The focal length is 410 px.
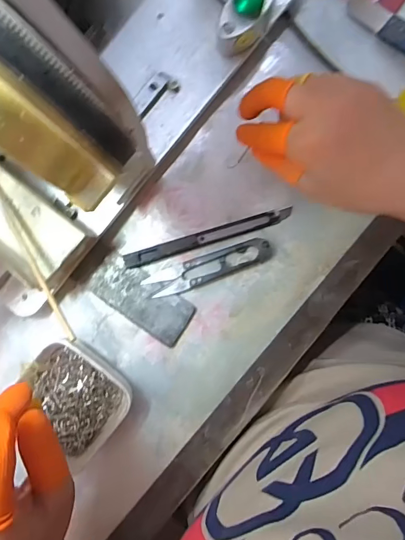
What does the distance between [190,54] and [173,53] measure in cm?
1.3

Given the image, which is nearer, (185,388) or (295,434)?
(295,434)

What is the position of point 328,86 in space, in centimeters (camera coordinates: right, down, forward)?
(7.8, -11.4, 25.7)

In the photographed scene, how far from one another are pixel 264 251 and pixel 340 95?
12.1cm

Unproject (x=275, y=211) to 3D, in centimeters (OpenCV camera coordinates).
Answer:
(5.7, -4.6, 32.8)

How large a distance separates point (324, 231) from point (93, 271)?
188mm

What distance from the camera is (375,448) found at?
230 mm

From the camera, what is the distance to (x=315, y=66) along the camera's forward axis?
0.326m

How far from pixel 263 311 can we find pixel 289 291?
26 millimetres

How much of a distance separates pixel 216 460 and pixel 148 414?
0.066 metres

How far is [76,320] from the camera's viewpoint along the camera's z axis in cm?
33.9

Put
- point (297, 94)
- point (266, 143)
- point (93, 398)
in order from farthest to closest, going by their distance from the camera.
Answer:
point (93, 398) → point (266, 143) → point (297, 94)

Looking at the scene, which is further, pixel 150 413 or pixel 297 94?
pixel 150 413

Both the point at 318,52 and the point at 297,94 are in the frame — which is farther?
the point at 318,52

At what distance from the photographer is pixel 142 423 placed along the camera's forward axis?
0.333 metres

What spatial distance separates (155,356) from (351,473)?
16.4 cm

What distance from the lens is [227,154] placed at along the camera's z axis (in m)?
0.332

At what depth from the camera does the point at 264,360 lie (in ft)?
1.083

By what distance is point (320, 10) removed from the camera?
334mm

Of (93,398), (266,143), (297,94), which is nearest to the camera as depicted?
(297,94)

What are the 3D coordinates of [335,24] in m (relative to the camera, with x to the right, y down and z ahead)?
(0.106, -0.197, 0.331)

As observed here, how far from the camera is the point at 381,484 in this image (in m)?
0.215

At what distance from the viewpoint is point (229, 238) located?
0.331 meters
